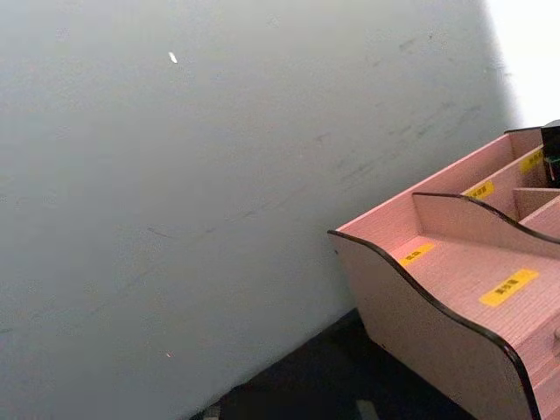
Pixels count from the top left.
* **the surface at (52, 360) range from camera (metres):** 0.410
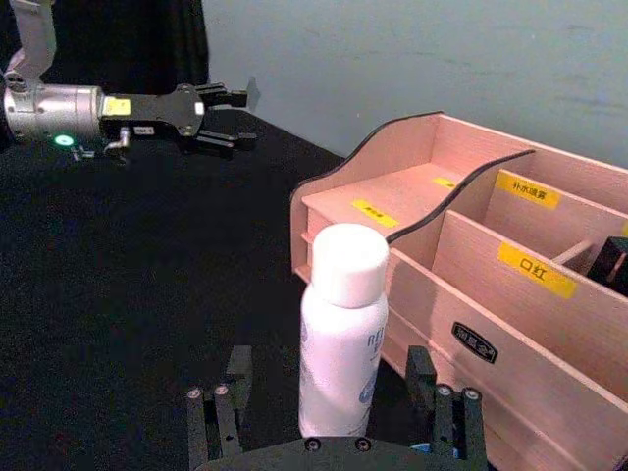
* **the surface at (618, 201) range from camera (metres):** 0.292
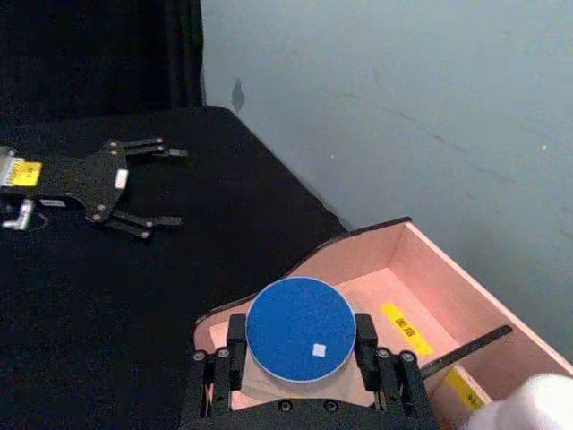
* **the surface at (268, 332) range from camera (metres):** 0.149
